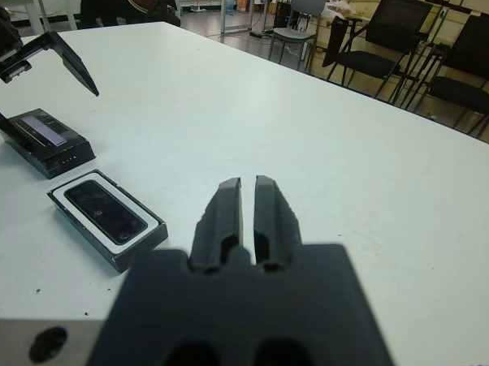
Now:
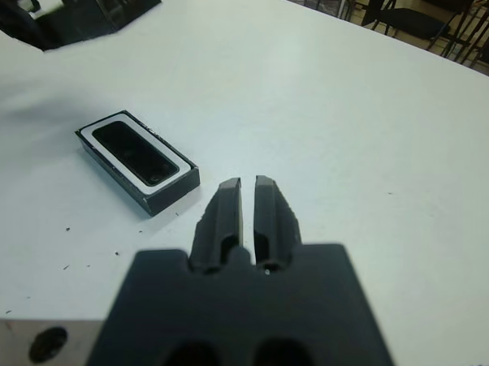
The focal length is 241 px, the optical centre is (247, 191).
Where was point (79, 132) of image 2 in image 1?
[51, 194]
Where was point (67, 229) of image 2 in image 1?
[37, 290]
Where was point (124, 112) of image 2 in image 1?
[96, 171]
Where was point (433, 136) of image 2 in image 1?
[377, 178]
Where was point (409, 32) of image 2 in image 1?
[364, 71]
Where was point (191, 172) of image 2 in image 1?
[158, 228]
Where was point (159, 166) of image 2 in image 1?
[128, 224]
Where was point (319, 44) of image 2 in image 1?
[279, 94]
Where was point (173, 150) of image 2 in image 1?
[141, 207]
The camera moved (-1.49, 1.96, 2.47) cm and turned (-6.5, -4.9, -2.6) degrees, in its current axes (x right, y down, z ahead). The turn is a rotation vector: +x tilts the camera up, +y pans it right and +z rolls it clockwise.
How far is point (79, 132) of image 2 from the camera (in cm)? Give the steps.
Match in image 1: (51, 194)
Lens distortion: small
Without the rotation = (51, 194) rotated by (6.5, 4.9, 2.6) degrees = (83, 159)
Shift in y = 159 - 132 = 27 px
Pixels from centre = 159 - 191 = -32 px
Depth = (focal length * move down - pixels from centre * move ahead) / shift = (241 * 1.96 - (-32) * 2.47) / 27 = (472.36 - (-79.04)) / 27 = 551.4 / 27 = 20.4 cm
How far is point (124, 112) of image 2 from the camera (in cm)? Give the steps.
Match in image 1: (96, 171)
Lens distortion: small
Without the rotation = (96, 171) rotated by (6.5, 4.9, 2.6) degrees = (123, 139)
Shift in y = 139 - 112 = 27 px
Pixels from centre = 139 - 191 = -52 px
Depth = (focal length * move down - pixels from centre * move ahead) / shift = (241 * 1.96 - (-52) * 2.47) / 27 = (472.36 - (-128.44)) / 27 = 600.8 / 27 = 22.3 cm
